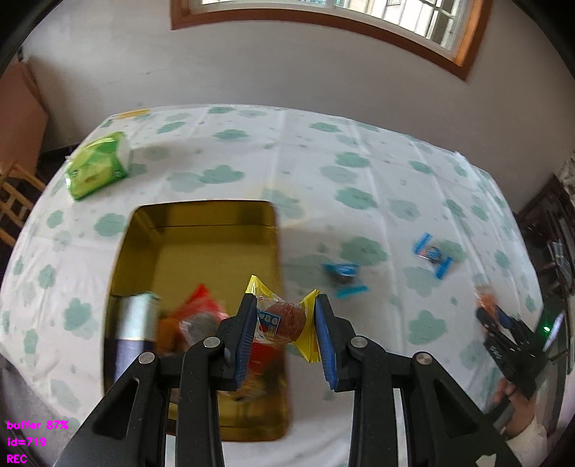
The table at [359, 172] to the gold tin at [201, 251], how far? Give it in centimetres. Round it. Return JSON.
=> {"estimate_cm": 29}
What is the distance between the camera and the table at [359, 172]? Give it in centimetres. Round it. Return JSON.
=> {"estimate_cm": 36}
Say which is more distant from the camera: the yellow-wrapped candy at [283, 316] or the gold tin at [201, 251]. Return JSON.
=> {"estimate": "gold tin"}
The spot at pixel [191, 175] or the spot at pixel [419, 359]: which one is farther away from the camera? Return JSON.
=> {"estimate": "spot at pixel [191, 175]"}
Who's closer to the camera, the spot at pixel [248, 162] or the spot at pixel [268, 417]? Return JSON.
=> {"estimate": "spot at pixel [268, 417]"}
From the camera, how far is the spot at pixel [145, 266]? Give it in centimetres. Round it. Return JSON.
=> {"estimate_cm": 24}
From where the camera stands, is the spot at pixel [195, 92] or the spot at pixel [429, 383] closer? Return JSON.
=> {"estimate": "spot at pixel [429, 383]"}
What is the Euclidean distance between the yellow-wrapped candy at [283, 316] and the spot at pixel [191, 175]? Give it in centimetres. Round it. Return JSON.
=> {"estimate_cm": 30}
